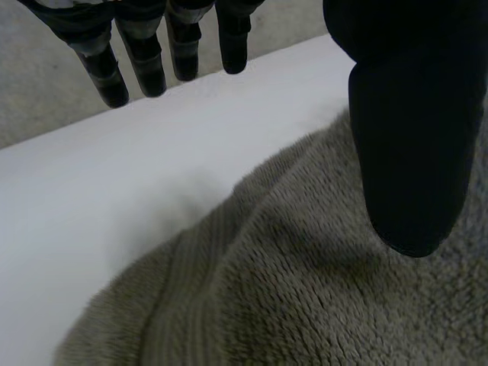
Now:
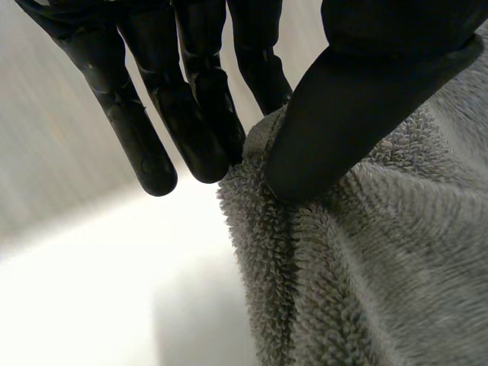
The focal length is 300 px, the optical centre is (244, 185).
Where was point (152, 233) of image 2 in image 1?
[76, 156]
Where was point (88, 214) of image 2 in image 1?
[7, 147]
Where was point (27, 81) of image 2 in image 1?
out of view
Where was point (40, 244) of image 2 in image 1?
out of view
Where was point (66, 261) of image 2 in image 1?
out of view
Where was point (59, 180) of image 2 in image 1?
out of view
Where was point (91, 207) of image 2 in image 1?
[11, 139]
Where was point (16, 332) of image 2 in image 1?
out of view
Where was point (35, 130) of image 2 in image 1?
out of view
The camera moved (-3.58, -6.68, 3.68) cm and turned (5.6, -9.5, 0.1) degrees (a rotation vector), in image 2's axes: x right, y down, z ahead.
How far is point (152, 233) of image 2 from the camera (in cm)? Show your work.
Same point in image 1: (76, 156)
Lens distortion: small
Corrected for the turn = (76, 156) rotated by (-5.6, 9.5, -0.1) degrees = (137, 187)
Disparity in y = 187 - 233 = -46 px
Pixels from centre = 187 - 185 = 2 px
Depth = (focal length * move down - pixels from centre * move ahead) / disparity = (300 * (-6.68) - 2 * 3.68) / (-46) = (-2004 - 7.36) / (-46) = -2011.36 / (-46) = 43.7 cm
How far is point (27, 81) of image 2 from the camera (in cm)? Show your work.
Same point in image 1: out of view, so can't triangulate
Estimated depth: about 45.5 cm
